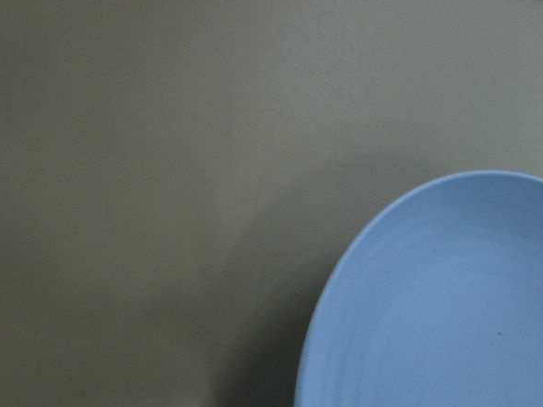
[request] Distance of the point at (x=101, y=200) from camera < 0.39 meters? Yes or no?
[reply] Yes.
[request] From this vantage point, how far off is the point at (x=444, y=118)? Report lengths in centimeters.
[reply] 27.0 centimeters.
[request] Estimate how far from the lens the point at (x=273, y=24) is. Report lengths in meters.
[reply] 0.250 meters.
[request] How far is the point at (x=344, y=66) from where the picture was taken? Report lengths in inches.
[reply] 10.1 inches.
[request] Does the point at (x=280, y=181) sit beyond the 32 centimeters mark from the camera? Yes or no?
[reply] No.
